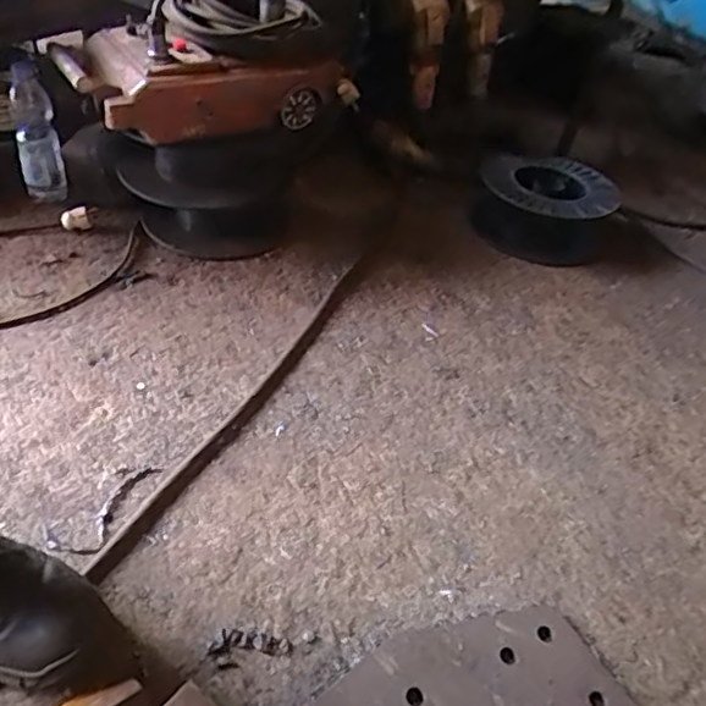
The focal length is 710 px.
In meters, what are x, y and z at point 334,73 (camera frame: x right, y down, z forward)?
(-0.031, -0.457, 1.157)

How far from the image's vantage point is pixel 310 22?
114.0 centimetres

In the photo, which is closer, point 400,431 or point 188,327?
point 400,431

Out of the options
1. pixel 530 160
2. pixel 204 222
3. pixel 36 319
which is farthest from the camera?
pixel 530 160

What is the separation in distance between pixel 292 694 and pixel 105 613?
0.642 ft

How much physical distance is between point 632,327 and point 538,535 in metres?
0.450

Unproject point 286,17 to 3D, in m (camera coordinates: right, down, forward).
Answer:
(-0.108, -0.544, 1.147)

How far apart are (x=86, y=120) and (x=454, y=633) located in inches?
39.95

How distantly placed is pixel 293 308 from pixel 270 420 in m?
0.256

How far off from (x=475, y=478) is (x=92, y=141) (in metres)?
0.858

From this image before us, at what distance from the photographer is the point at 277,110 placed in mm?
1150

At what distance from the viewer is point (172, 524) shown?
2.604ft

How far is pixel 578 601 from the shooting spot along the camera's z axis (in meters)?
0.754

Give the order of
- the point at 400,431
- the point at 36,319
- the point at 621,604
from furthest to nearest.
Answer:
the point at 36,319
the point at 400,431
the point at 621,604

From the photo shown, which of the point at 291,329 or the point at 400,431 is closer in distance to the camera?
the point at 400,431

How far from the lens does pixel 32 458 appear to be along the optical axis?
84.6 centimetres

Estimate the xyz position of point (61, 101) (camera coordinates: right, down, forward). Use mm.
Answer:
(-498, -429, 1209)

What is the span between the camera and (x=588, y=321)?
1128 mm

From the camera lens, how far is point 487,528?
2.691 feet

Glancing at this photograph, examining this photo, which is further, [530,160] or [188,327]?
[530,160]

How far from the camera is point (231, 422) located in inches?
36.08

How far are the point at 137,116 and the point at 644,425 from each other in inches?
32.79

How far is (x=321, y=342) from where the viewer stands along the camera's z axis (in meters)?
1.063
